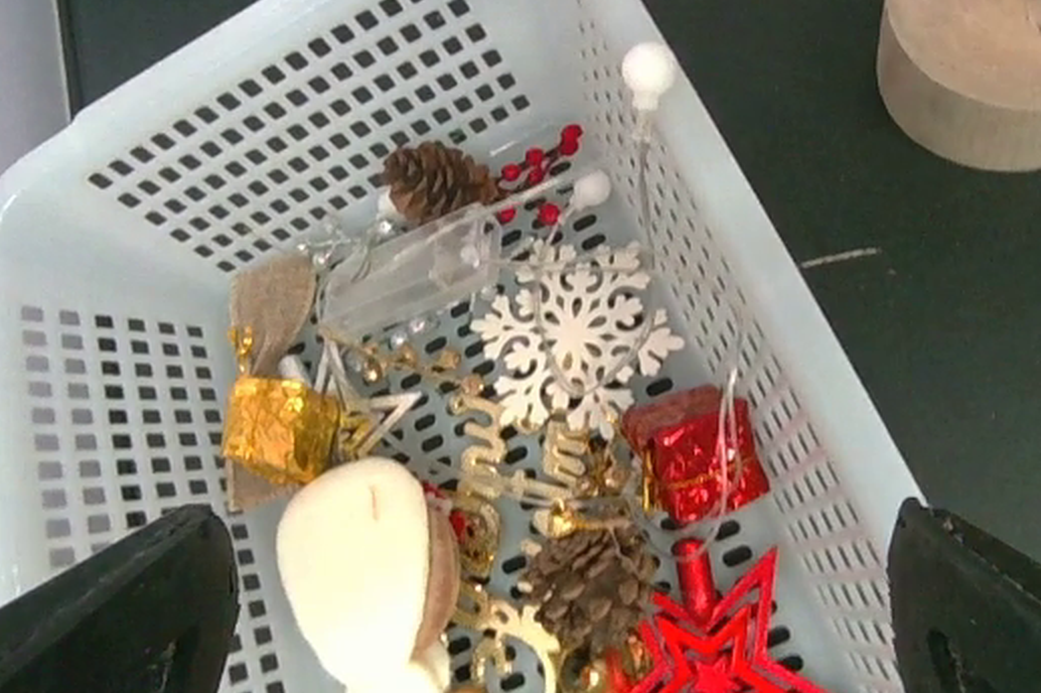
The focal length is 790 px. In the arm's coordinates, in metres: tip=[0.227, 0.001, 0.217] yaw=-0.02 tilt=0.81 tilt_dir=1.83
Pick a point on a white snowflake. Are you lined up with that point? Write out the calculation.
White snowflake: pixel (590, 309)
Going straight down, the gripper lands at: (728, 544)
Offset right in the picture ~ -0.050 m
Offset up in the picture ~ 0.090 m
Picture right, in the arm's axes = (cos(yaw), sin(yaw)) = (cos(-0.02), sin(-0.02)) = (1.000, -0.020)
Picture up, in the arm's axes = (-sin(yaw), cos(yaw)) = (0.020, 1.000)
Move = offset right * picture right + offset up * picture up = -0.050 * (1.000, -0.020) + 0.090 * (0.020, 1.000) = (-0.048, 0.091) m
New position = tip + move = (0.227, 0.001) + (-0.048, 0.091) = (0.179, 0.092) m
Length of the move = sqrt((-0.048)**2 + 0.091**2) = 0.103 m
Lined up (within 0.02 m)? 0.103 >= 0.02, so no
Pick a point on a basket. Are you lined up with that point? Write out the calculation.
Basket: pixel (480, 23)
Going straight down, the gripper lands at: (728, 544)
Offset right in the picture ~ -0.077 m
Offset up in the picture ~ 0.189 m
Picture right, in the arm's axes = (cos(yaw), sin(yaw)) = (cos(-0.02), sin(-0.02)) = (1.000, -0.020)
Picture up, in the arm's axes = (-sin(yaw), cos(yaw)) = (0.020, 1.000)
Move = offset right * picture right + offset up * picture up = -0.077 * (1.000, -0.020) + 0.189 * (0.020, 1.000) = (-0.073, 0.191) m
New position = tip + move = (0.227, 0.001) + (-0.073, 0.191) = (0.154, 0.192) m
Length of the move = sqrt((-0.073)**2 + 0.191**2) = 0.204 m
Lined up (within 0.02 m)? 0.204 >= 0.02, so no
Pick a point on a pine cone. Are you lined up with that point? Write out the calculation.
Pine cone: pixel (433, 178)
Going straight down, the gripper lands at: (728, 544)
Offset right in the picture ~ -0.105 m
Offset up in the picture ~ 0.139 m
Picture right, in the arm's axes = (cos(yaw), sin(yaw)) = (cos(-0.02), sin(-0.02)) = (1.000, -0.020)
Picture up, in the arm's axes = (-sin(yaw), cos(yaw)) = (0.020, 1.000)
Move = offset right * picture right + offset up * picture up = -0.105 * (1.000, -0.020) + 0.139 * (0.020, 1.000) = (-0.102, 0.141) m
New position = tip + move = (0.227, 0.001) + (-0.102, 0.141) = (0.125, 0.142) m
Length of the move = sqrt((-0.102)**2 + 0.141**2) = 0.174 m
Lined up (within 0.02 m)? 0.174 >= 0.02, so no
